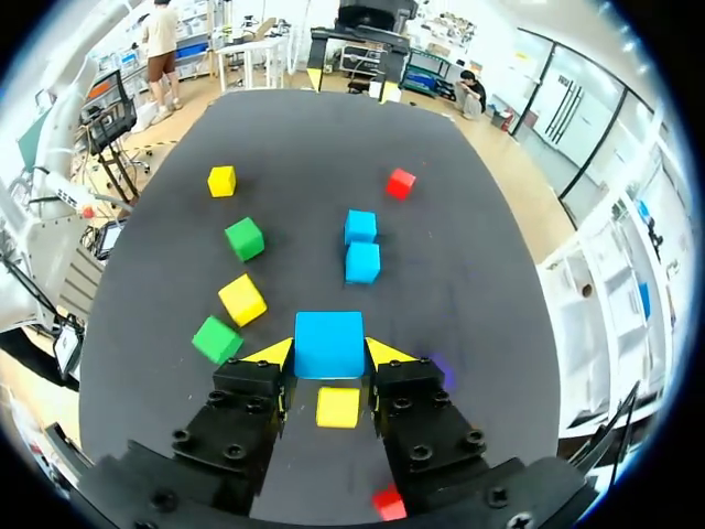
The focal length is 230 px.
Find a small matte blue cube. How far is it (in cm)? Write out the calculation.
Location: (328, 338)
Edges: (294, 345), (364, 345)
Size in pixels = 364 - 294 = 70 px
Real size ≈ 2.9 cm
Depth = focal length * real size / size in pixels = 230 * 2.9 / 70 = 9.5 cm
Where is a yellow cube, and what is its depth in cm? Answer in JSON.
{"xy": [240, 298], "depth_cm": 18.9}
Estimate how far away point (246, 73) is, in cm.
189.2
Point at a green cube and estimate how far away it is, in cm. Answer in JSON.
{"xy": [216, 341], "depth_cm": 16.6}
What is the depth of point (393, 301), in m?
0.240
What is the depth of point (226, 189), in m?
0.276
